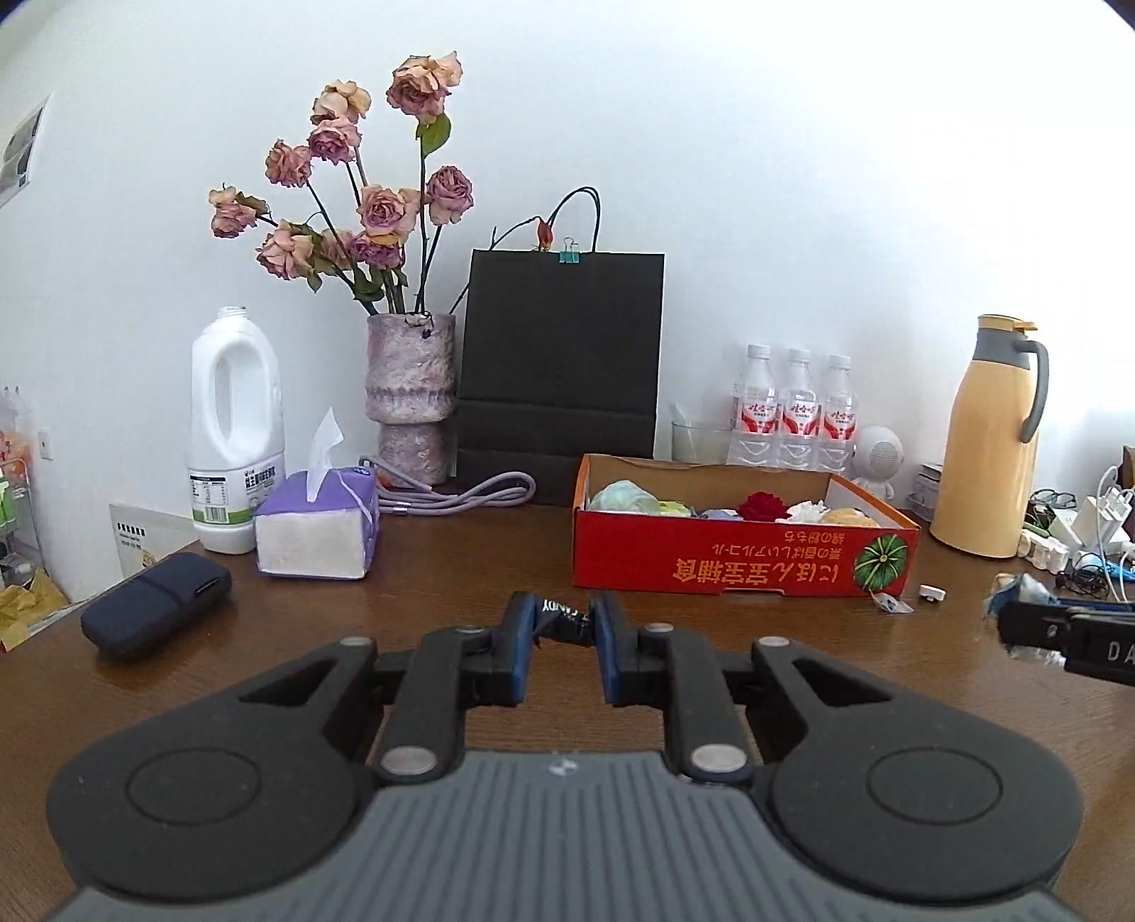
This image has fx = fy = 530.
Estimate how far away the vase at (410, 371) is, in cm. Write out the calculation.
True size ≈ 14.3 cm
Opposite edges: (410, 314), (410, 423)
Apparent size = 423 - 314 = 109 px
Depth = focal length · true size / apparent size = 530 · 14.3 / 109 = 69.5 cm
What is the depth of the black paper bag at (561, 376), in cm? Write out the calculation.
True size ≈ 24.8 cm
Opposite edges: (462, 371), (657, 382)
Apparent size = √((657 - 462)² + (382 - 371)²) = 195 px
Depth = focal length · true size / apparent size = 530 · 24.8 / 195 = 67.4 cm
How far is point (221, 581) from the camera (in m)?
0.354
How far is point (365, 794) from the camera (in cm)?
5.2
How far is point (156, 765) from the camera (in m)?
0.045
